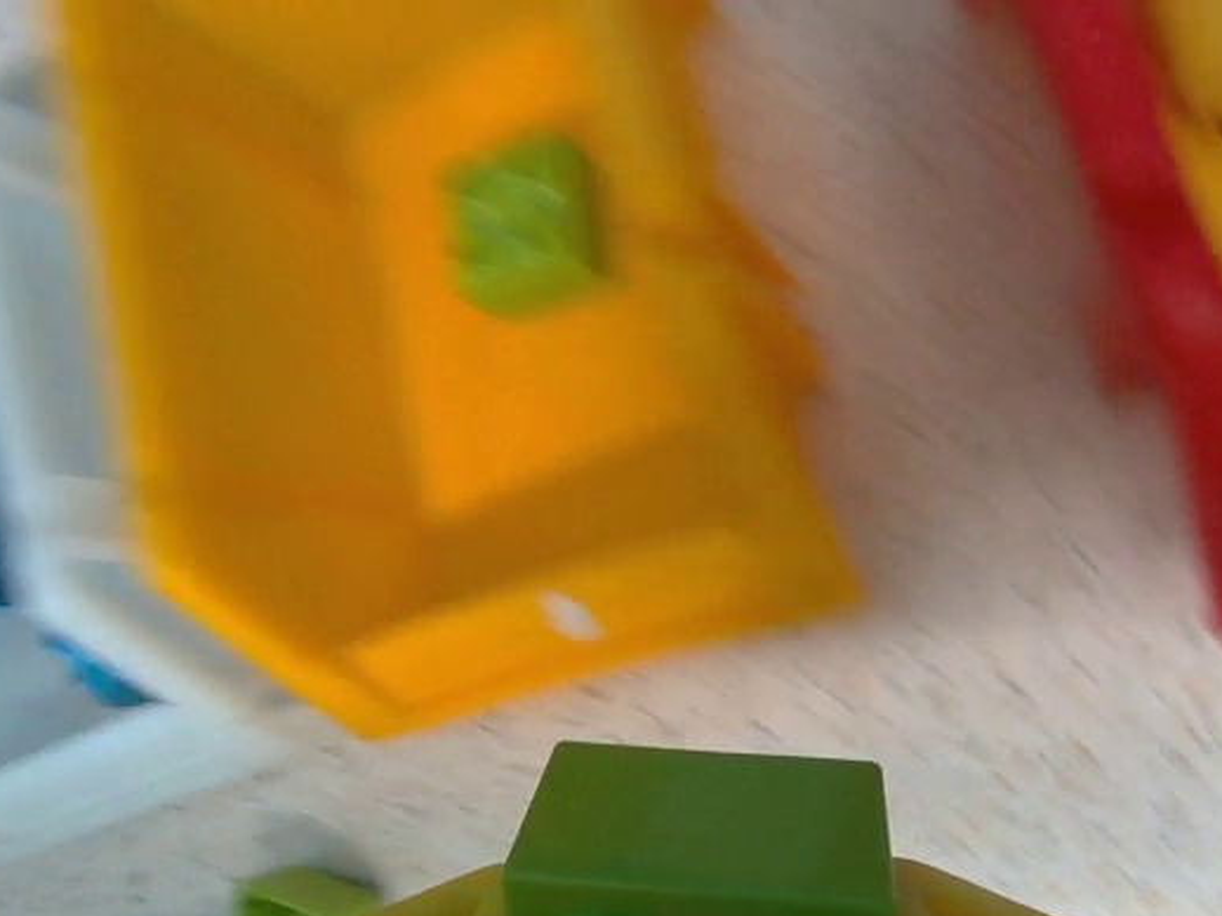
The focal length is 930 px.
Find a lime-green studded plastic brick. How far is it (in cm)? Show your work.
Pixel: (526, 206)
Edge pixels: (521, 144), (534, 313)
Span in the image = sqrt((534 - 521)**2 + (313 - 144)**2) = 169 px
Actual span ~ 3.8 cm
Depth = focal length * actual span / span in the image = 930 * 3.8 / 169 = 20.9 cm
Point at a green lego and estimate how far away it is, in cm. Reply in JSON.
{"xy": [702, 895], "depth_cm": 6.9}
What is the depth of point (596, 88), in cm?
14.0
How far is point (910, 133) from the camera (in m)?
0.197
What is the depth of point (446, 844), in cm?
23.6
